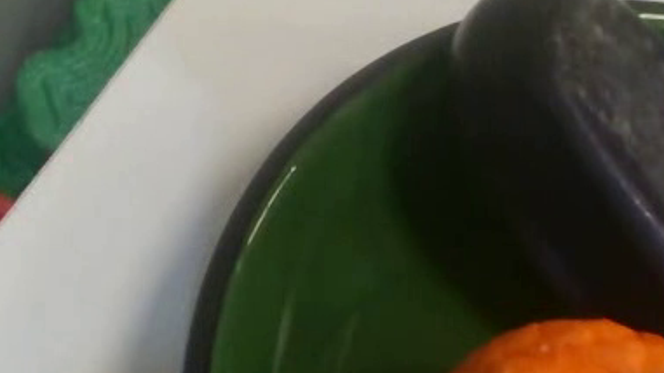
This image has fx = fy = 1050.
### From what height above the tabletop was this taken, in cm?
21.9 centimetres

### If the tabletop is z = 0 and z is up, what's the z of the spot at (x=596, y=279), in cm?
2.9 centimetres

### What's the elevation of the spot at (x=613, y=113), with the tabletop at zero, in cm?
5.1 centimetres

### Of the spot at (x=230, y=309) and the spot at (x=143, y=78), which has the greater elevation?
the spot at (x=230, y=309)

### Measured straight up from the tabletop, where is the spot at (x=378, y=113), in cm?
2.5 centimetres

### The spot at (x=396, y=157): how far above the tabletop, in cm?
1.6 centimetres

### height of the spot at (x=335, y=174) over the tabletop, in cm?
2.1 centimetres

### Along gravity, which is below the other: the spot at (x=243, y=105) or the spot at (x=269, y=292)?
the spot at (x=243, y=105)

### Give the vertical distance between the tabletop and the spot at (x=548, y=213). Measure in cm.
3.2 centimetres

